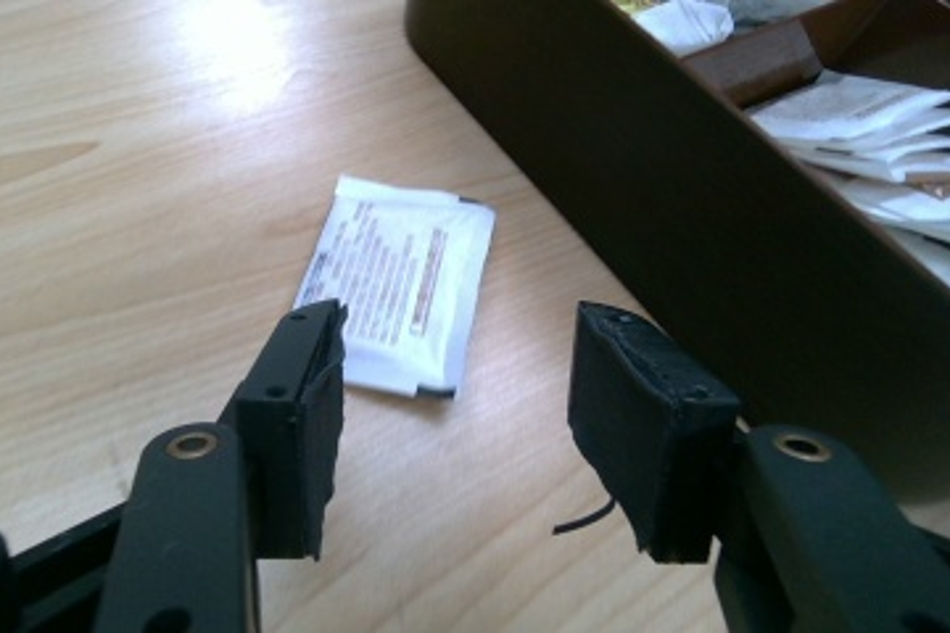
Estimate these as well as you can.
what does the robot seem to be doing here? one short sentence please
it looks like it's reaching to pick up a small packet from the table.
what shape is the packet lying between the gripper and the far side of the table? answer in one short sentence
it's flat and roughly rectangular.
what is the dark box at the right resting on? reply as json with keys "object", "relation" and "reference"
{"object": "dark box", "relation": "on", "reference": "wooden table"}
will need to grip the white sachet at <399, 280>, how wide is it
Use centimeters. Roughly is fine. Leave out the unit.
5
